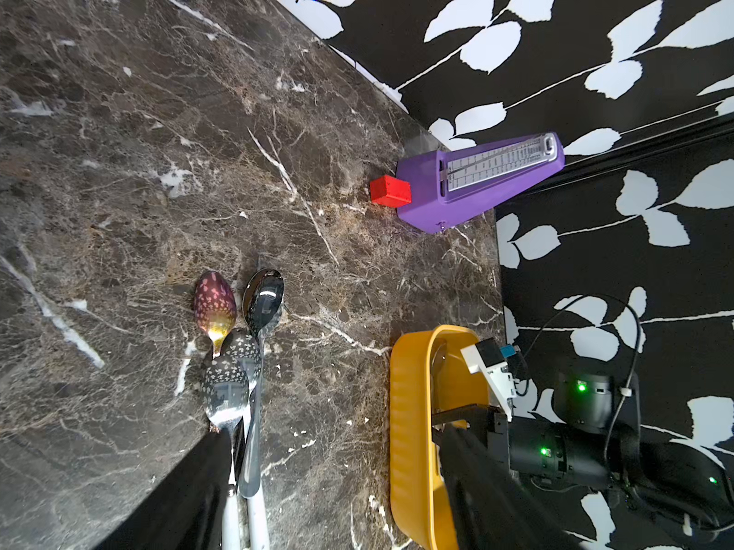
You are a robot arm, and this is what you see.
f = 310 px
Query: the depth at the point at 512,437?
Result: Maybe 38.6 cm.
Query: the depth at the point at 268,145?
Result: Maybe 31.6 cm.
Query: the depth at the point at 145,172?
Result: Maybe 22.3 cm.
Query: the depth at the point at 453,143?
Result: Maybe 68.2 cm.
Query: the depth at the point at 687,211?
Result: Maybe 66.9 cm.
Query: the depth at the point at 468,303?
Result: Maybe 62.5 cm.
